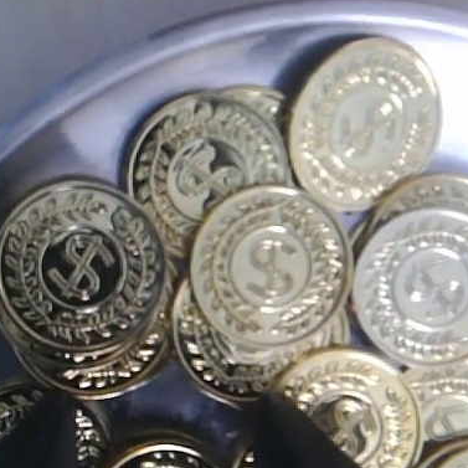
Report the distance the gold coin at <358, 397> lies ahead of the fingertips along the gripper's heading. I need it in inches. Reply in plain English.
Measured along the approach axis, the fingertips are short of the gold coin at <358, 397> by 0.4 inches.
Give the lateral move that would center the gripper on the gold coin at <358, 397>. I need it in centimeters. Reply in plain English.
With respect to the gripper tips, the lateral displacement of the gold coin at <358, 397> is 4.0 centimeters to the right.
